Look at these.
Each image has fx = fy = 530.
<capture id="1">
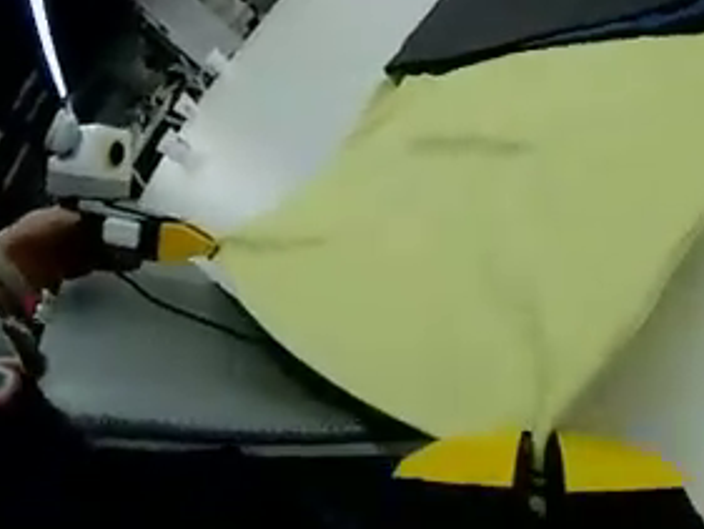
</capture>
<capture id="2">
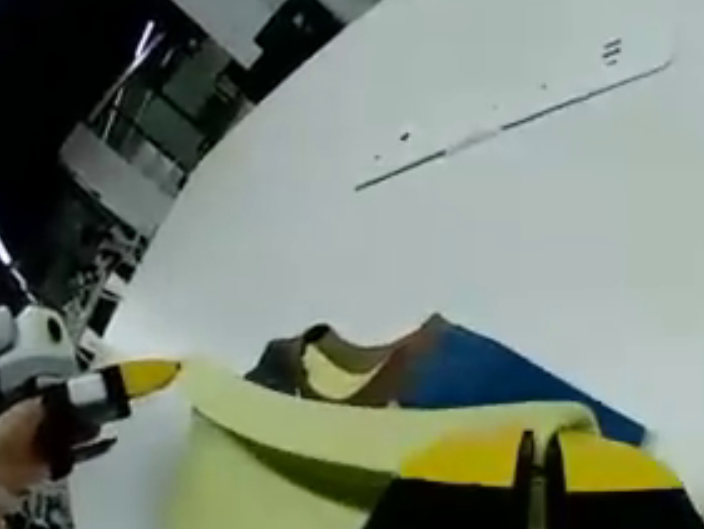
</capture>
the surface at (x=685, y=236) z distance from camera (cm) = 16.9
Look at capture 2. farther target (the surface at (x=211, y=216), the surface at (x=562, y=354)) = surface at (x=211, y=216)
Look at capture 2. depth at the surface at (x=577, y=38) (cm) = 31.1
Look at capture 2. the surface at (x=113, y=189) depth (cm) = 585.2
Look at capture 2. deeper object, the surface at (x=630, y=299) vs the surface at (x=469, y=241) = surface at (x=469, y=241)
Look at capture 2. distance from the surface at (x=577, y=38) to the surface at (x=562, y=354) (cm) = 23.5
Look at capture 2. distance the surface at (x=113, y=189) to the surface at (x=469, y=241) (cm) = 635.3
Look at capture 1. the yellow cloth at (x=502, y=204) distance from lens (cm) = 22.6
